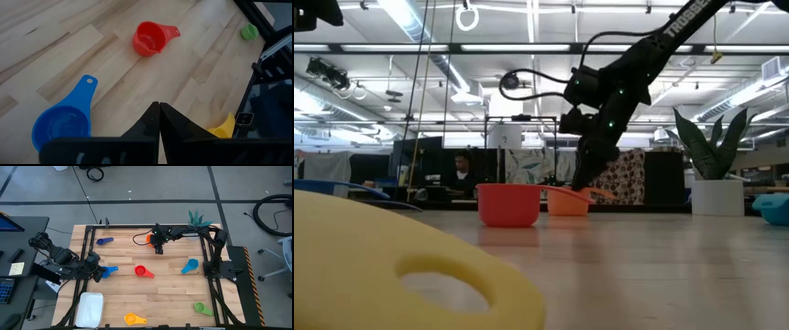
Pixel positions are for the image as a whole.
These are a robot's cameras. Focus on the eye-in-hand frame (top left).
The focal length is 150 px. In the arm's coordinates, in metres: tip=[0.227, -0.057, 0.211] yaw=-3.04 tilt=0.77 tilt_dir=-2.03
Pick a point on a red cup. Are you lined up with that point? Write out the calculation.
Red cup: pixel (150, 38)
Going straight down, the gripper lands at: (102, 119)
Error right in the image ~ 0.102 m
Error up in the image ~ 0.205 m
Image right, in the arm's axes = (cos(yaw), sin(yaw)) = (cos(-3.04), sin(-3.04)) = (-0.995, -0.101)
Image up, in the arm's axes = (-sin(yaw), cos(yaw)) = (0.101, -0.995)
Move = error right * image right + error up * image up = 0.102 * (-0.995, -0.101) + 0.205 * (0.101, -0.995) = (-0.081, -0.214) m
Goal = tip + move = (0.227, -0.057) + (-0.081, -0.214) = (0.146, -0.271) m
Length of the move = sqrt((-0.081)**2 + (-0.214)**2) = 0.229 m
Lined up (within 0.02 m)? 0.229 >= 0.02, so no
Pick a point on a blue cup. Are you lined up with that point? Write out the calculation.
Blue cup: pixel (61, 125)
Going straight down, the gripper lands at: (102, 119)
Error right in the image ~ -0.070 m
Error up in the image ~ -0.011 m
Image right, in the arm's axes = (cos(yaw), sin(yaw)) = (cos(-3.04), sin(-3.04)) = (-0.995, -0.101)
Image up, in the arm's axes = (-sin(yaw), cos(yaw)) = (0.101, -0.995)
Move = error right * image right + error up * image up = -0.070 * (-0.995, -0.101) + (-0.011) * (0.101, -0.995) = (0.069, 0.018) m
Goal = tip + move = (0.227, -0.057) + (0.069, 0.018) = (0.296, -0.039) m
Length of the move = sqrt(0.069**2 + 0.018**2) = 0.071 m
Lined up (within 0.02 m)? 0.071 >= 0.02, so no
